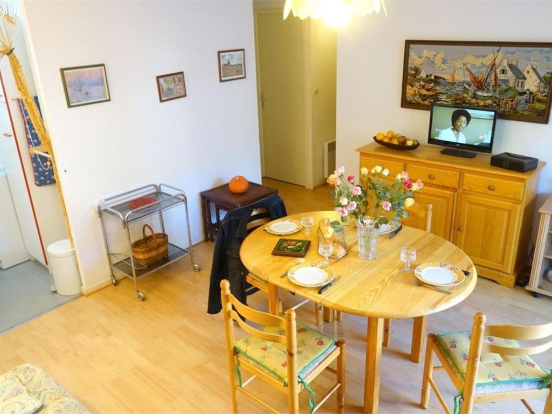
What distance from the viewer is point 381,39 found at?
4176mm

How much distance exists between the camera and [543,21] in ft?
11.0

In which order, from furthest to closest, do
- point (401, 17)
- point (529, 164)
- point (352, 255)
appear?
point (401, 17) → point (529, 164) → point (352, 255)

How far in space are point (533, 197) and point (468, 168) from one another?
1.82ft

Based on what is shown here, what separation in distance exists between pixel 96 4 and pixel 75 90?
0.62 m

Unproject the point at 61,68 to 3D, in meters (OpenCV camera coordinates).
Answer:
(-1.47, -0.95, 3.31)

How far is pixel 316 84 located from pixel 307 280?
3.37 m

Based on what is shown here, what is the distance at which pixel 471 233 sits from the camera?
3.71m

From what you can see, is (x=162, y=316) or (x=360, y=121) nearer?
(x=162, y=316)

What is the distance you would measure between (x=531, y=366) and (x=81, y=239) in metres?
3.08

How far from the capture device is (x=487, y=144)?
3662 millimetres

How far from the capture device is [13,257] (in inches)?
167

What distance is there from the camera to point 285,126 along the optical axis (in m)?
5.70

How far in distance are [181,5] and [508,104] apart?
2.67m

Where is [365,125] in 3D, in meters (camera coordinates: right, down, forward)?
(0.84, -0.77, 4.53)

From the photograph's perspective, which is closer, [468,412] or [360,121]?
[468,412]

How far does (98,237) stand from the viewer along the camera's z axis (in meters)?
3.80

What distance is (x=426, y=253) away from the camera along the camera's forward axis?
8.76 feet

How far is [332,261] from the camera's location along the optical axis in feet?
8.60

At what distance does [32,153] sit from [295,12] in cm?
259

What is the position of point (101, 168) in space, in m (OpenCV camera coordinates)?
(-1.33, -0.29, 3.69)

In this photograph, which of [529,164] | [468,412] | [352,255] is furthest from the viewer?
[529,164]

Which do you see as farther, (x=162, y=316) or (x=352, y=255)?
(x=162, y=316)
